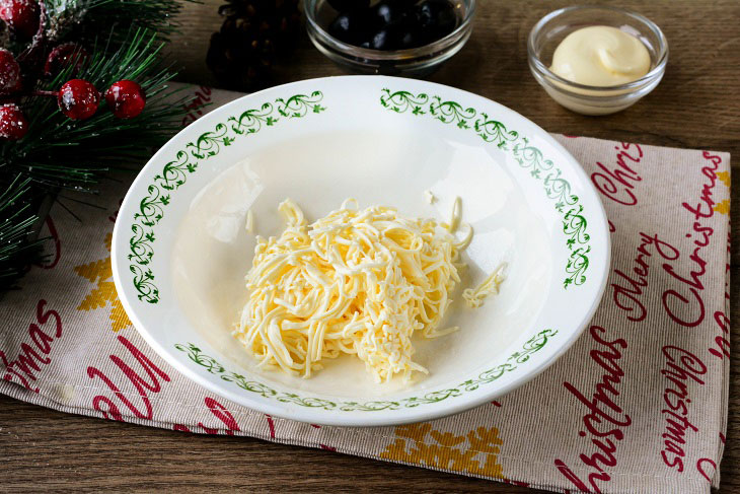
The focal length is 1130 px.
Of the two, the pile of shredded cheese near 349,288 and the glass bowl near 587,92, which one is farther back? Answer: the glass bowl
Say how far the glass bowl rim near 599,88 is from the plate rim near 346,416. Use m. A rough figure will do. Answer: 0.27m
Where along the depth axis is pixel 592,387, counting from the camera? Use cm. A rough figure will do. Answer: 53cm
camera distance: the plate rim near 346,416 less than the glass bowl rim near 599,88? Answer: yes
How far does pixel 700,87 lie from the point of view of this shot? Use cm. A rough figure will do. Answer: 68cm
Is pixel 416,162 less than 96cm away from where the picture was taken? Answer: yes
